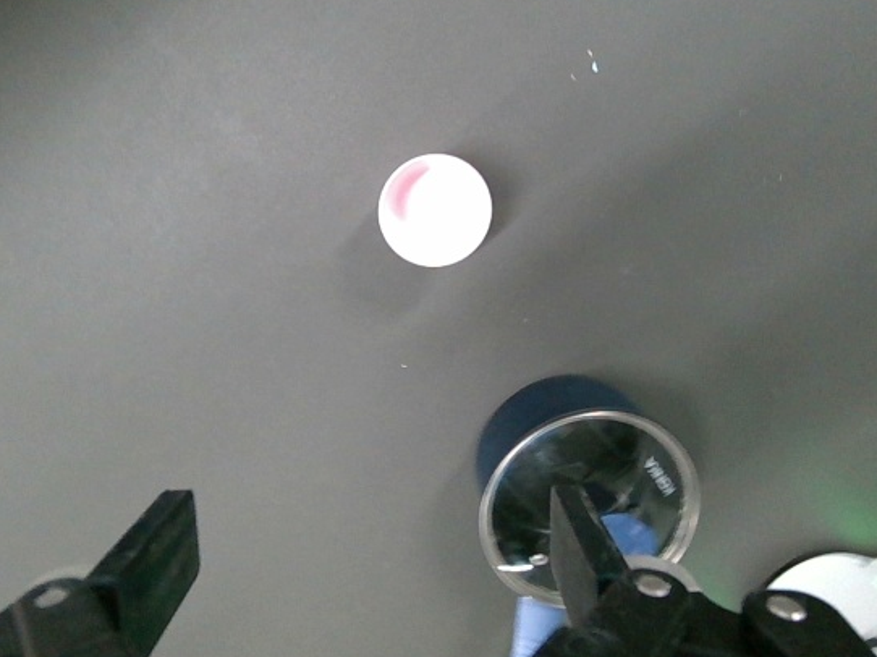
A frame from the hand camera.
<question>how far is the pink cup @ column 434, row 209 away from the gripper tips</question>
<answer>0.292m</answer>
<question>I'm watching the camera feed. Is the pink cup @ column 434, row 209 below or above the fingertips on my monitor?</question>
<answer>above</answer>
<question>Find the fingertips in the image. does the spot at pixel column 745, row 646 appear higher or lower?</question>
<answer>lower</answer>
